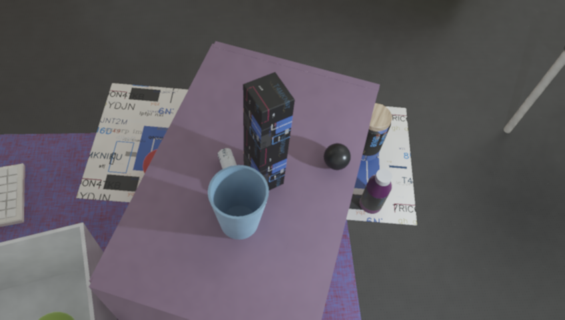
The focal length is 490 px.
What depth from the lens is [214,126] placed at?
759mm

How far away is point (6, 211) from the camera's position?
94.4cm

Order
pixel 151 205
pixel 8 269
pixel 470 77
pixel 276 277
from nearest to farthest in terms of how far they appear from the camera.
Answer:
pixel 276 277 → pixel 151 205 → pixel 8 269 → pixel 470 77

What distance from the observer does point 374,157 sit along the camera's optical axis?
42.05 inches

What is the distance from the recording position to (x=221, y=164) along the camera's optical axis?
0.709 meters

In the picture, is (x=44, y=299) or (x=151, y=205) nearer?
(x=151, y=205)

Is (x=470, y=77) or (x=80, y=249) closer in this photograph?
(x=80, y=249)

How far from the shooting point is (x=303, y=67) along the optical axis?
834 millimetres

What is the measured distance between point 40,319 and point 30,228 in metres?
0.249

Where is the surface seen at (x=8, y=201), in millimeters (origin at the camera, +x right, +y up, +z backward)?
(-536, -80, -959)

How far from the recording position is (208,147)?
2.423ft

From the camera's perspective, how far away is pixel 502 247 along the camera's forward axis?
165.7cm

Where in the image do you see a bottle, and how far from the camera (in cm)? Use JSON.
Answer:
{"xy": [376, 191], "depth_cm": 93.7}

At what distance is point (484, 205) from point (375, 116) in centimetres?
95.4

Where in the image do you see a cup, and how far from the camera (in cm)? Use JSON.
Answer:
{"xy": [238, 199], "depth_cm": 67.5}

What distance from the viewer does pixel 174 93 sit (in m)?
1.140

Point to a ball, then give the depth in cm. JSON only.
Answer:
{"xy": [337, 156], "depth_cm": 70.0}

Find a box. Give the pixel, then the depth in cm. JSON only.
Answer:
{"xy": [267, 127], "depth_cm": 56.3}

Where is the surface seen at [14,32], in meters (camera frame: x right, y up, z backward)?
(-1.107, 0.527, -2.025)

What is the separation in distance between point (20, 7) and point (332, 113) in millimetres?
1875

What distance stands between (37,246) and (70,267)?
0.382 feet
